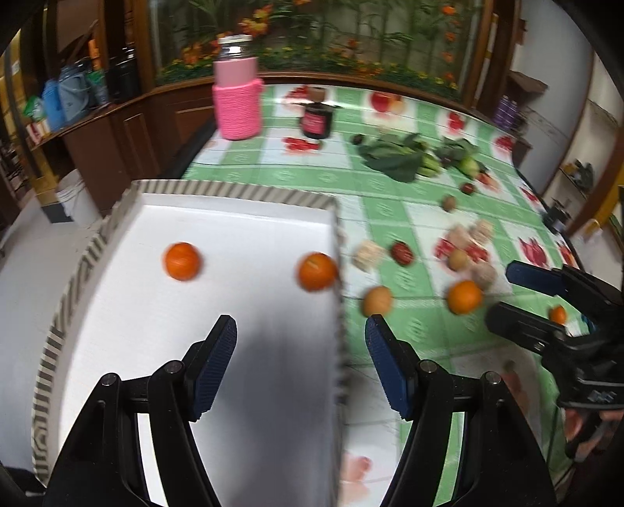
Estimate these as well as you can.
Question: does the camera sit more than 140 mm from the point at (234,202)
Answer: Yes.

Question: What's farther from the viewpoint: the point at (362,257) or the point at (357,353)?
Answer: point at (362,257)

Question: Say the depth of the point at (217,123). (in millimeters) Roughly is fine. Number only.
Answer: 408

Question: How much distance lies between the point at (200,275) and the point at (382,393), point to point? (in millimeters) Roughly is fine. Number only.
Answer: 177

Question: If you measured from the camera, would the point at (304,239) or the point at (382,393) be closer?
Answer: point at (382,393)

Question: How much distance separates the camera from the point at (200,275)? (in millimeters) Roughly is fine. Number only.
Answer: 197

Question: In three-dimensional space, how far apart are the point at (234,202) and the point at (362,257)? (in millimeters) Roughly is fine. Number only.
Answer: 138

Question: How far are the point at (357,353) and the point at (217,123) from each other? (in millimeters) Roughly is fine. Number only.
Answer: 466

